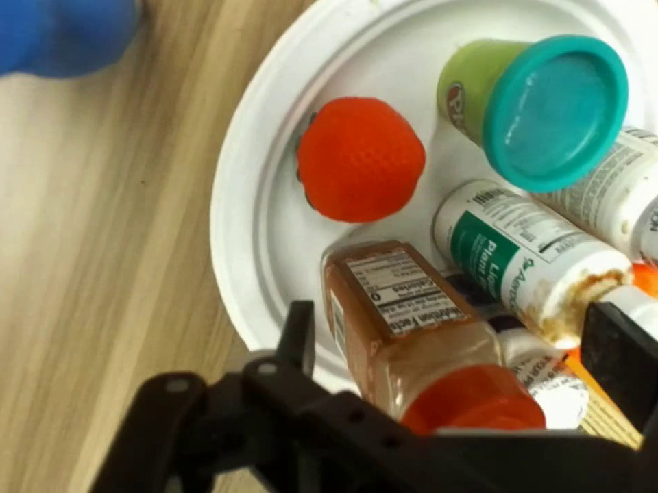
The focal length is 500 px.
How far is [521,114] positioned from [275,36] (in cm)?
8.9

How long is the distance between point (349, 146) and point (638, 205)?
4.05 inches

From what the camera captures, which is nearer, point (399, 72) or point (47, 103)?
point (47, 103)

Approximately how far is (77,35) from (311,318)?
0.286 feet

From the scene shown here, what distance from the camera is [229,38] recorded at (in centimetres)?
17.6

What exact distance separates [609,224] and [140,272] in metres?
0.182

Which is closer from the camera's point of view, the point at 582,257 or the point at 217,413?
the point at 217,413

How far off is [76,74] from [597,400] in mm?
296

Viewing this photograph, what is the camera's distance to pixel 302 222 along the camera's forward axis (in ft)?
0.705

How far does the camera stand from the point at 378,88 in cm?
19.6

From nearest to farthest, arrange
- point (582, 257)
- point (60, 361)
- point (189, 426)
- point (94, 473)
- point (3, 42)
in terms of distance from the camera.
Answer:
point (3, 42)
point (189, 426)
point (582, 257)
point (60, 361)
point (94, 473)

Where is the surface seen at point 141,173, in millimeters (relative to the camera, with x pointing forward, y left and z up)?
(189, 69, 27)

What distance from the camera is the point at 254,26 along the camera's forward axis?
176 millimetres

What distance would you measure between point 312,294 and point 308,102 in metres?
0.091

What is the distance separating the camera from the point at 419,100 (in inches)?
8.02

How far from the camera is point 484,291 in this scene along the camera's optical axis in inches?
8.29

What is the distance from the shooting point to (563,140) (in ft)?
0.545

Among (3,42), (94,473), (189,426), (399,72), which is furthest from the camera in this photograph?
(94,473)

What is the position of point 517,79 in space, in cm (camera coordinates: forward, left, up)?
(15.1, -5.7, 5.1)

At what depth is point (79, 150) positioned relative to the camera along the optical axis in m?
0.180

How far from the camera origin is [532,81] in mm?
154

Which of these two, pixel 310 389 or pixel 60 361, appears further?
pixel 60 361

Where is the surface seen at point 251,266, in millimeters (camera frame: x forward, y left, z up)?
(199, 30, -8)
